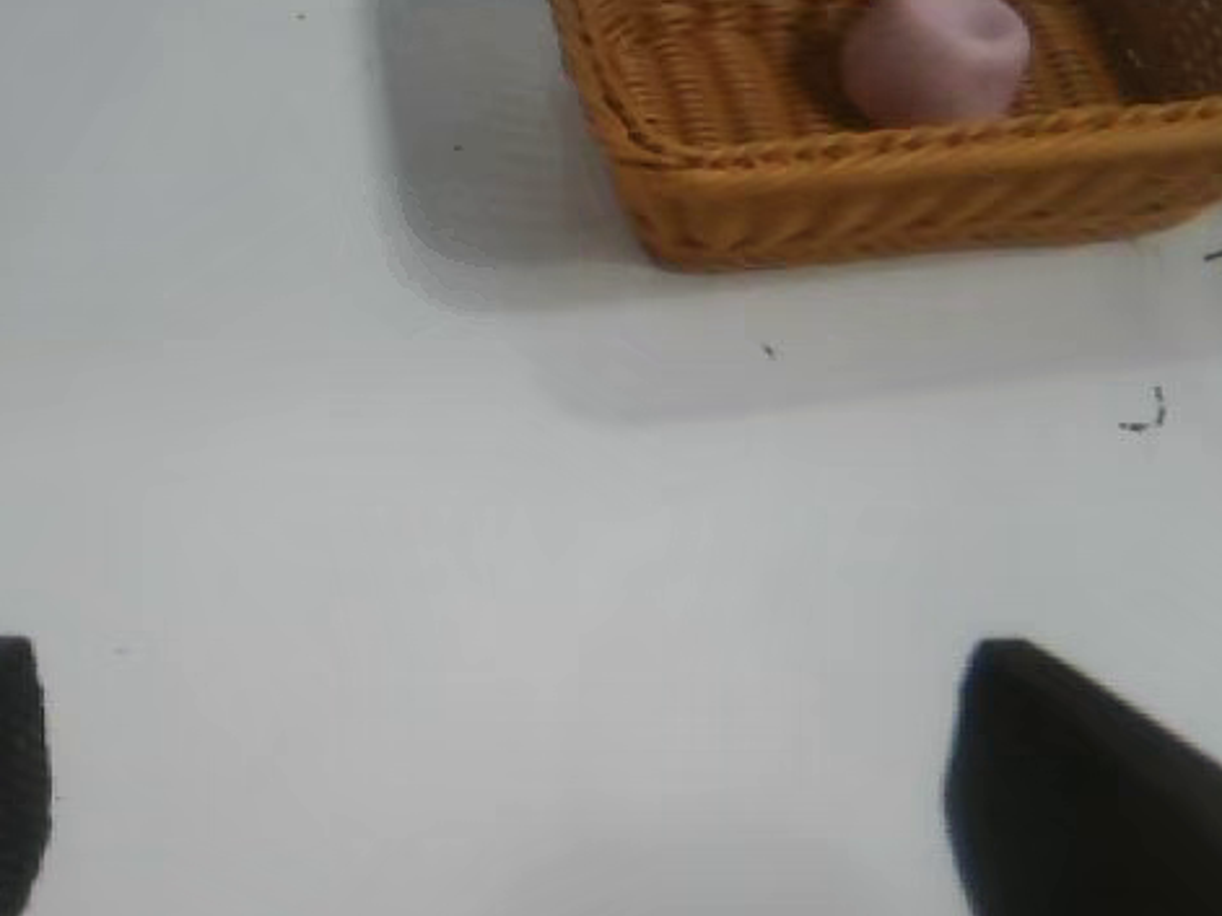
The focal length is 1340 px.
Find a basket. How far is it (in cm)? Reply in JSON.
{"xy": [911, 206], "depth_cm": 40.5}
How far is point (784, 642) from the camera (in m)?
0.362
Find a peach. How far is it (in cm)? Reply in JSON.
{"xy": [932, 53], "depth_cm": 44.1}
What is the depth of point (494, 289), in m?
0.435
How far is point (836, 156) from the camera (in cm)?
36.9
